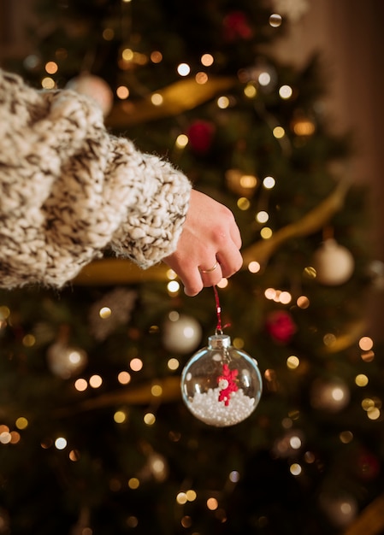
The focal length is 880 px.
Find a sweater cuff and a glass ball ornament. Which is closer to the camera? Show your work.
Sweater cuff: pixel (150, 208), depth ~ 76.5 cm
Glass ball ornament: pixel (221, 383), depth ~ 87.9 cm
Depths: 76.5 < 87.9
Answer: sweater cuff
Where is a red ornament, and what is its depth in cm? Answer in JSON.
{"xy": [227, 384], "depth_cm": 87.8}
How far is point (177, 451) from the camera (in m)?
1.446
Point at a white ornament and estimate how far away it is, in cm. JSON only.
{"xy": [93, 91], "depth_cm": 135.4}
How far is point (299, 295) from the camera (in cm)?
149.3
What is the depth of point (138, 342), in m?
1.391
